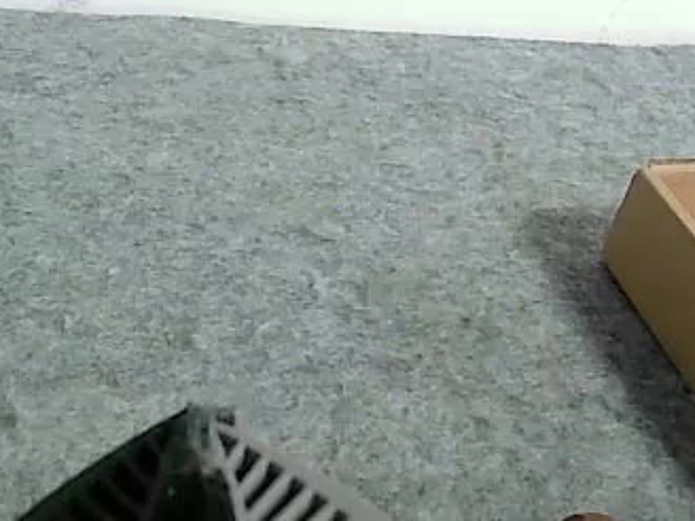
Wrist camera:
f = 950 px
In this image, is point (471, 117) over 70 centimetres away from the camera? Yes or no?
No

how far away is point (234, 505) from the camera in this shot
~11.0 centimetres

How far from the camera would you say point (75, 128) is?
~37.0 centimetres

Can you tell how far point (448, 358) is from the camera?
~31.1 centimetres

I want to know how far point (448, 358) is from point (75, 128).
~17.3 centimetres

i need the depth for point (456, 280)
~34.4 centimetres

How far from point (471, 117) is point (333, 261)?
~13.4 centimetres

